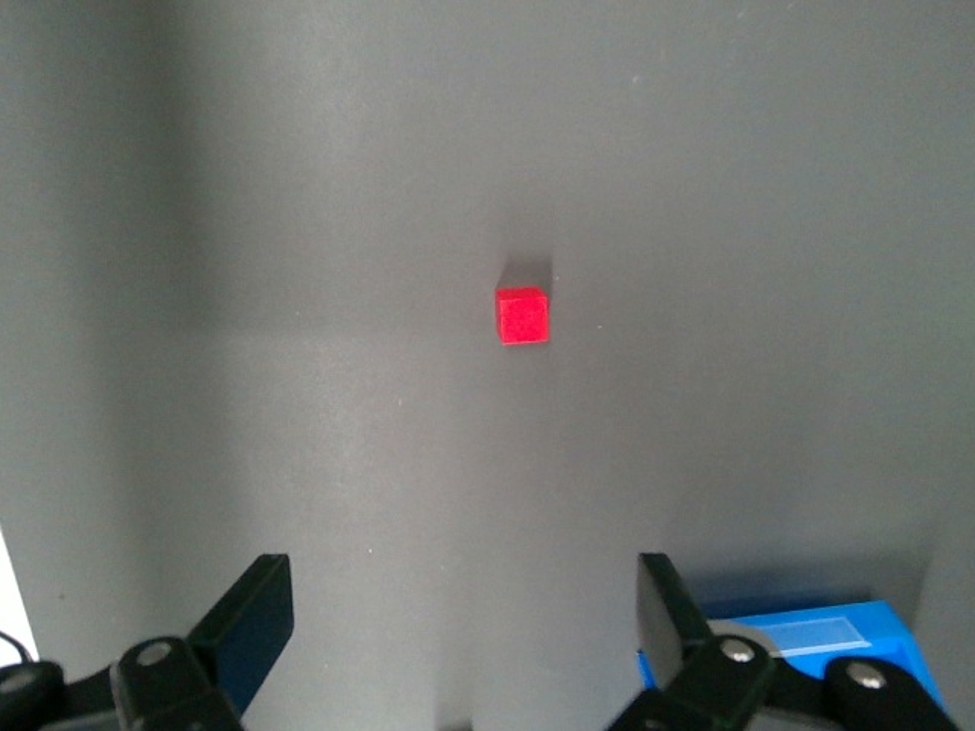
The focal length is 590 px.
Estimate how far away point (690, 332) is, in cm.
50.3
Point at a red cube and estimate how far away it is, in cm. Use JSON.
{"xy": [520, 308], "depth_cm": 43.7}
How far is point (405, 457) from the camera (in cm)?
51.2
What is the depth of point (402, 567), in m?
0.555
